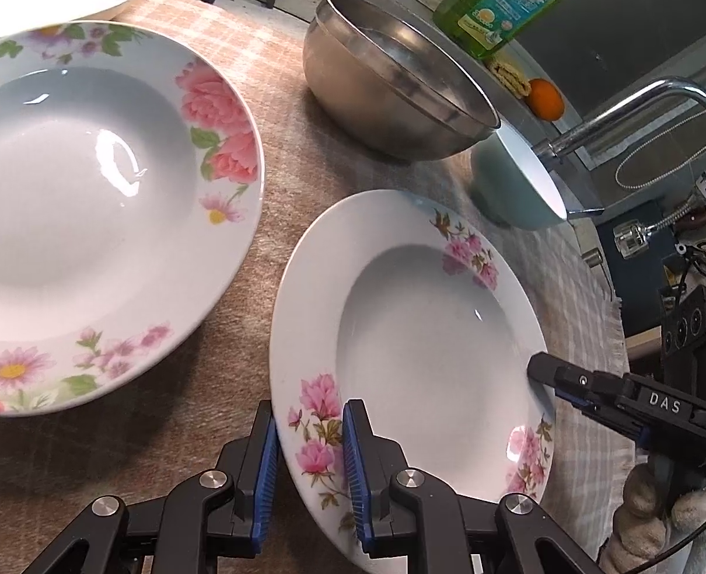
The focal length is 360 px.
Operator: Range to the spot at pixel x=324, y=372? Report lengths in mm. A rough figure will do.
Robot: Roughly 121 millimetres
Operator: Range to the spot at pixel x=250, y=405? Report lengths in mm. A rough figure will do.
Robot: Roughly 128 millimetres
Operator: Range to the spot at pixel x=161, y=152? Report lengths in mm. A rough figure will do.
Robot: Roughly 131 millimetres
